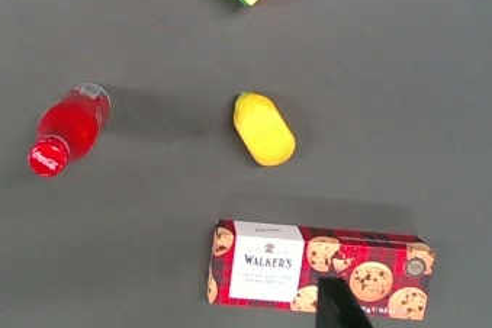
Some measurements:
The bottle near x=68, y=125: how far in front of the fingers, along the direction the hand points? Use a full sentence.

Ignoring sideways offset, the bottle near x=68, y=125 is ahead of the fingertips along the approach axis by 0.321 metres.

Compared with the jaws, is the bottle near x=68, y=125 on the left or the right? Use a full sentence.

Relative to the gripper, the bottle near x=68, y=125 is on the left.

